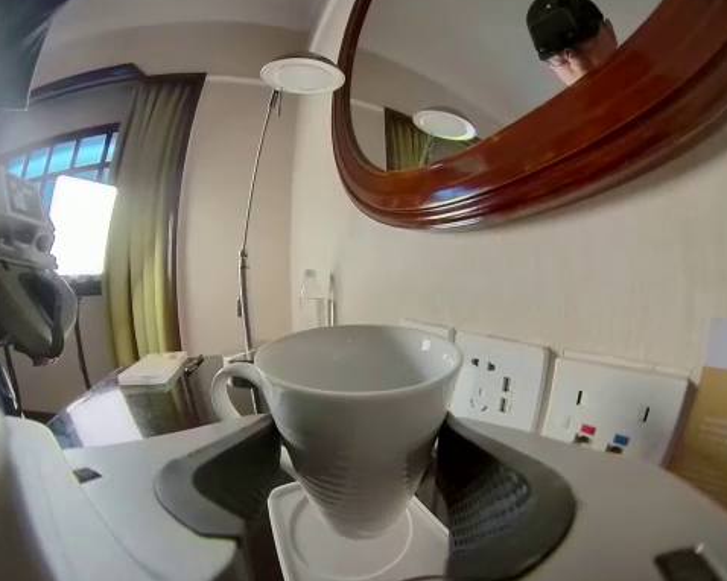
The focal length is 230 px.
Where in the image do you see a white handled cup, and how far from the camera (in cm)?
(355, 405), 5.2 cm

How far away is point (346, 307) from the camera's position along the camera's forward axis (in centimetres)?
49.8

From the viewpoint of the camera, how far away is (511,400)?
0.15m

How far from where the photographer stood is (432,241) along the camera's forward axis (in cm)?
25.0

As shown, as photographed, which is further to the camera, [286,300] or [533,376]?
[286,300]

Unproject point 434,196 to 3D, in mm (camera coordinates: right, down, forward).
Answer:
(68, -90, 207)

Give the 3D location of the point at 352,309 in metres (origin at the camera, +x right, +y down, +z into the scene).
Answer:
(-0.023, 0.039, 0.468)

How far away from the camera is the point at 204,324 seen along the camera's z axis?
3.260 feet

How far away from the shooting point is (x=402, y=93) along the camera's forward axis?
11.09 inches

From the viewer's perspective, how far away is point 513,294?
163 mm

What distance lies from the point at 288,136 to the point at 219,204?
55.8cm

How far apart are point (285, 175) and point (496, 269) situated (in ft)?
4.20

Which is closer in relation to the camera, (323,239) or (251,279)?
(323,239)

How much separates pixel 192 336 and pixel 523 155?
51.83 inches

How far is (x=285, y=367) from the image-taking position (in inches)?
3.59

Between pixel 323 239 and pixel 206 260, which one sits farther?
pixel 206 260

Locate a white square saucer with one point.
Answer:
[336,574]

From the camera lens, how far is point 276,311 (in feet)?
3.79

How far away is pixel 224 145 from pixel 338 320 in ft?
3.91
